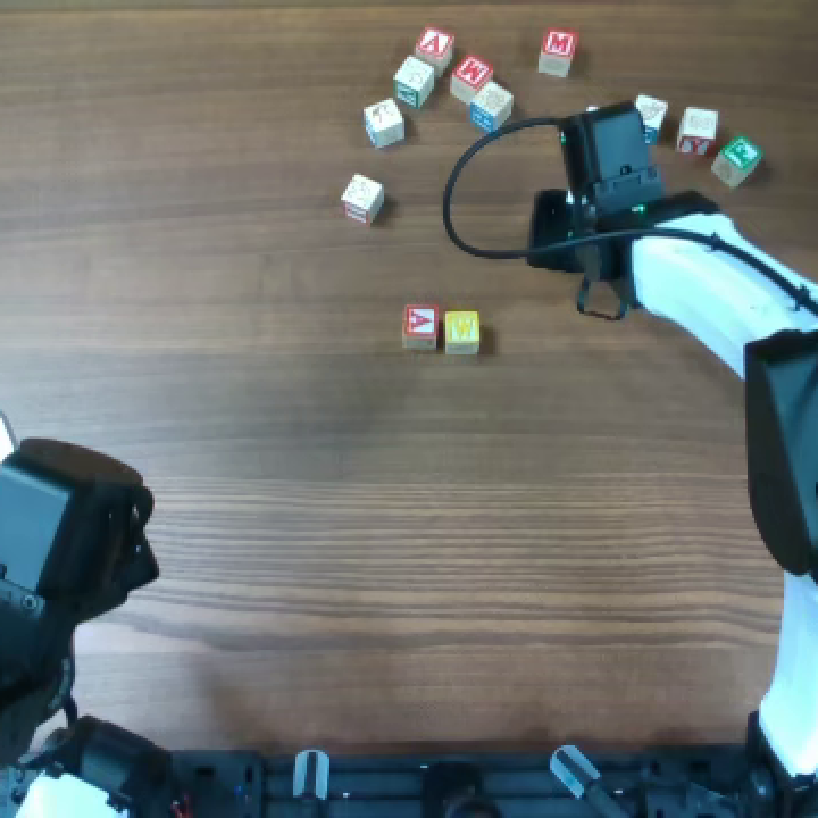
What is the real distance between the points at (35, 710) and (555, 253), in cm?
58.8
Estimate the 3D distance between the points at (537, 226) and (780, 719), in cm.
42.9
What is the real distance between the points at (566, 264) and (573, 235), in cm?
5.4
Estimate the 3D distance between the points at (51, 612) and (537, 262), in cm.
54.3
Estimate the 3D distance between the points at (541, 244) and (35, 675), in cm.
57.5
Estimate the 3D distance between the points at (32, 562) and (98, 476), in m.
0.047
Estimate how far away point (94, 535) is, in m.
0.460
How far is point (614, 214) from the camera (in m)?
0.711
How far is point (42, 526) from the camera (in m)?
0.435
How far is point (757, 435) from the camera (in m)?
0.533
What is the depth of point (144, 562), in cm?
59.9
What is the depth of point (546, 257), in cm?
87.8
